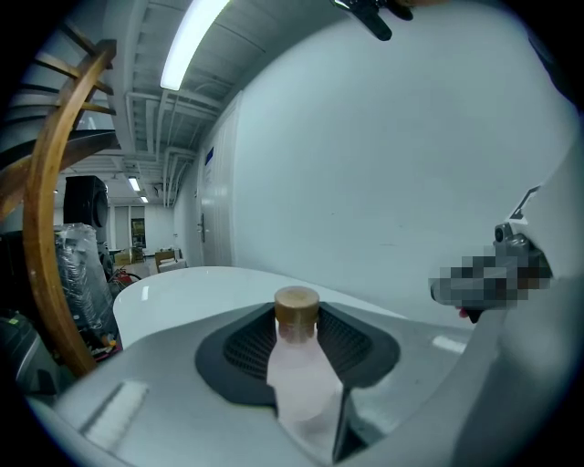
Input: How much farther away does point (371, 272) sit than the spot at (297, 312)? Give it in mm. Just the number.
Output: 264
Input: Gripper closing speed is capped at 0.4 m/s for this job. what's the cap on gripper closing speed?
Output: The gripper closing speed is capped at 0.4 m/s.
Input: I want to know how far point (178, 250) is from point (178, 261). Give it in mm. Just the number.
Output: 813
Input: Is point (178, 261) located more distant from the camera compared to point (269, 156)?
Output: yes
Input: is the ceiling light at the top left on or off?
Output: on
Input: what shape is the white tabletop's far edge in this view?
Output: It looks curved and rounded.
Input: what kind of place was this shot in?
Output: indoor room, like a workshop or lab
